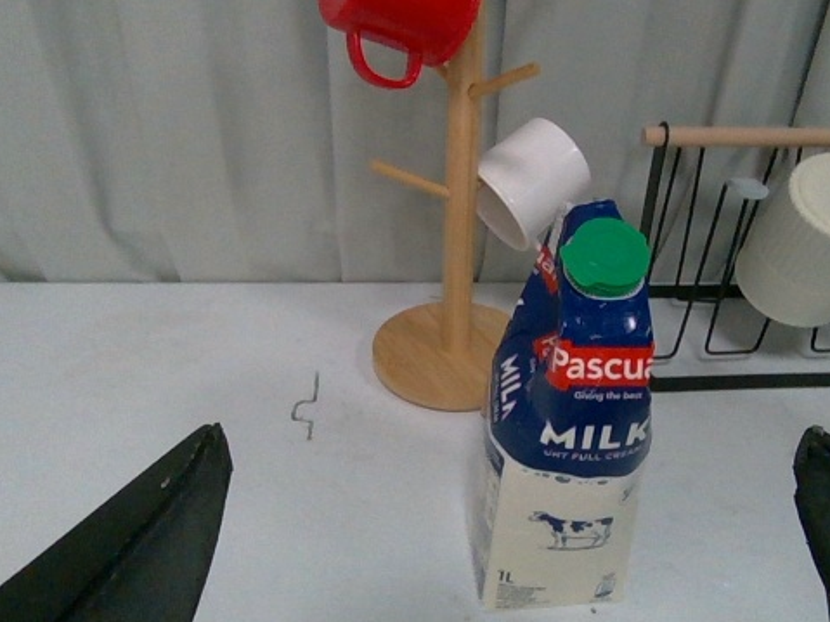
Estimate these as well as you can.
Operator: How far do the arm's fingertips sit from the cup near x=534, y=172? Report lengths in inches. Format: JSON
Robot: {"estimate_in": 14.8}
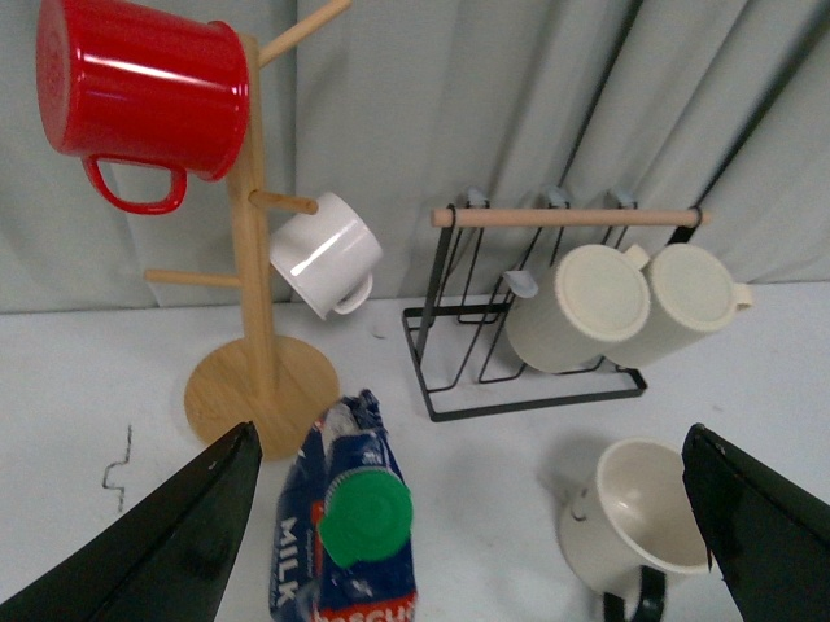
Operator: How far do the arm's fingertips sit from the red mug near x=143, y=84? Report lengths in inches. Format: JSON
Robot: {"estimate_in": 7.8}
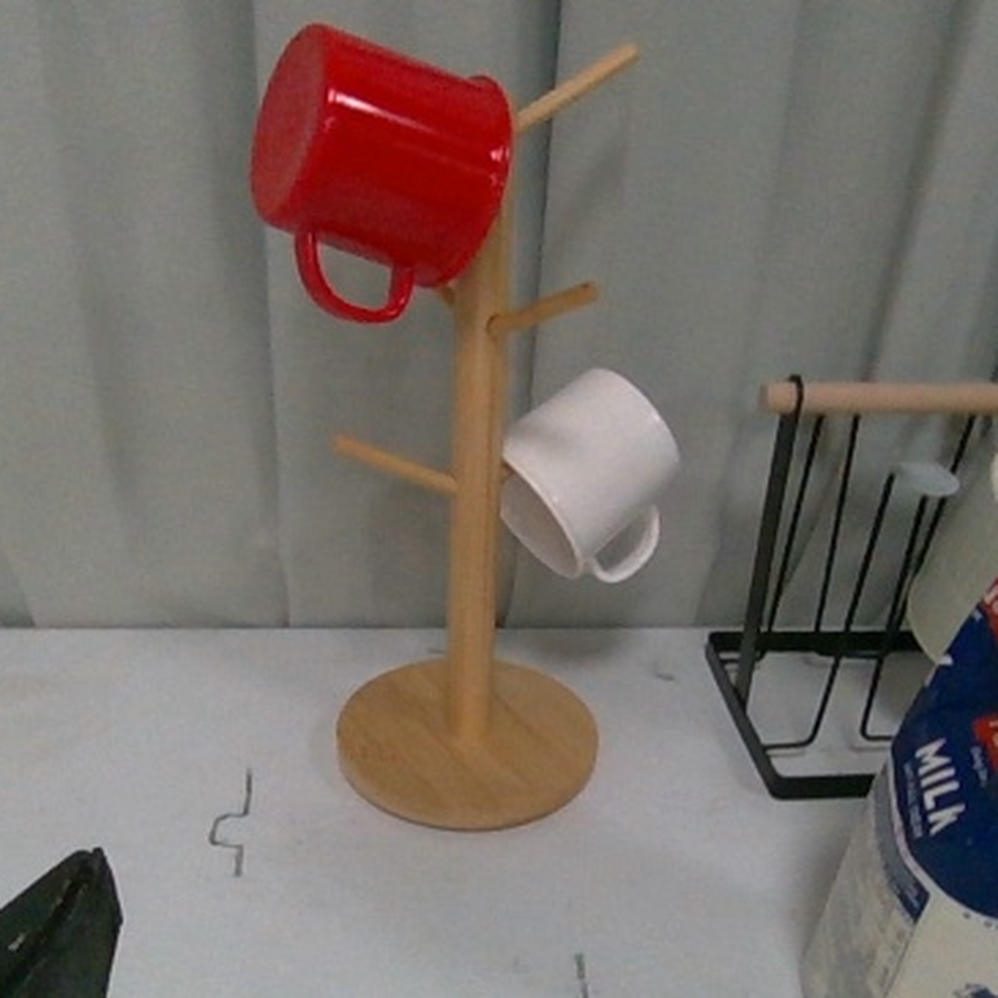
Operator: How far do the arm's fingertips sit from the cup near x=591, y=457? Report lengths in inches. Format: JSON
Robot: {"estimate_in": 14.8}
